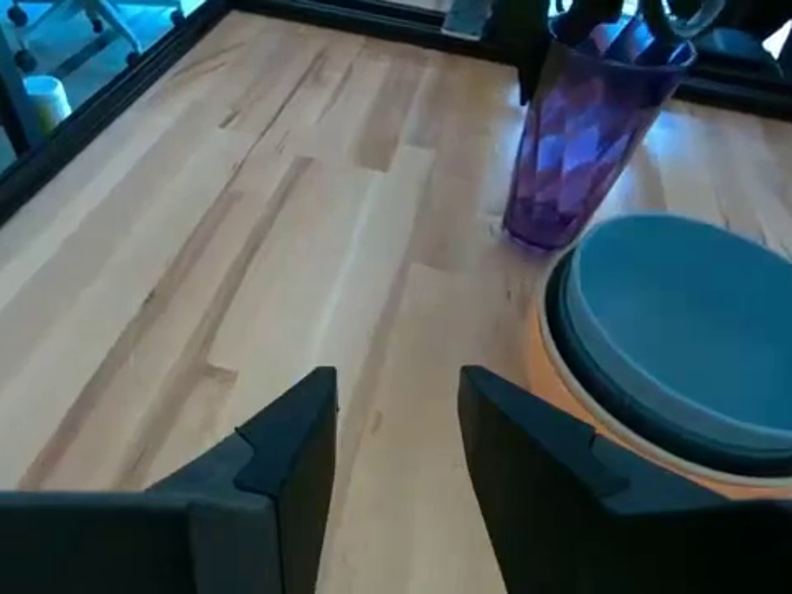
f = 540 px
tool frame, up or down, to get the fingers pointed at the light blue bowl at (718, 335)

Move down.

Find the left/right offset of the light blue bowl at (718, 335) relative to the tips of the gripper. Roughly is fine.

22cm right, roughly.

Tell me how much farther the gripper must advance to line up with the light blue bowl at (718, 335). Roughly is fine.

20cm in the pointing direction.

